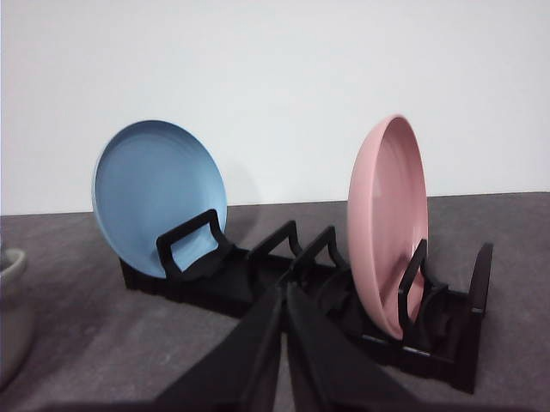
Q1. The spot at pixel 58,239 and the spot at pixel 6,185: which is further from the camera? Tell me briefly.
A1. The spot at pixel 6,185.

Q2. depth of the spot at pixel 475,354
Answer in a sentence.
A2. I'd say 29.9 cm.

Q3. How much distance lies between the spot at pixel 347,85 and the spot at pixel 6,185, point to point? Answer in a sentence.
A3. I get 70.4 cm.

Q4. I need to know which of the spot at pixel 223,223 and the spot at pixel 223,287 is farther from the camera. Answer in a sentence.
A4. The spot at pixel 223,223 is further.

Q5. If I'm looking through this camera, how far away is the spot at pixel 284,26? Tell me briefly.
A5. Somewhere near 64.7 cm.

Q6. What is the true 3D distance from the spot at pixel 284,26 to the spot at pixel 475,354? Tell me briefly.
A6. approx 55.8 cm

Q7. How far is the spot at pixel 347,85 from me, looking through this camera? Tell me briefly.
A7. Estimated at 67.2 cm.

